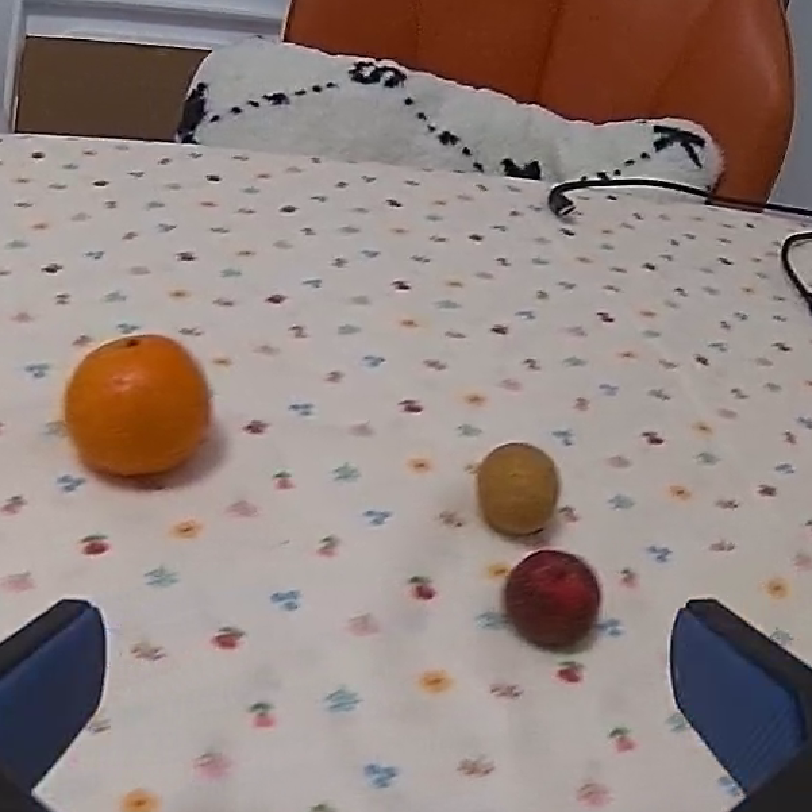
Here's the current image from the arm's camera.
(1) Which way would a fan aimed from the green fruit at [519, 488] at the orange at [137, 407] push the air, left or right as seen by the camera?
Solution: Left
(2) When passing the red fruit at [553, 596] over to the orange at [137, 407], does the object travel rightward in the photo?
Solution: No
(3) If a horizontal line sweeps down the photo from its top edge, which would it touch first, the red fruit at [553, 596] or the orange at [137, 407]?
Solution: The orange
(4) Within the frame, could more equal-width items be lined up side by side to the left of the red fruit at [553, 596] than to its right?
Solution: Yes
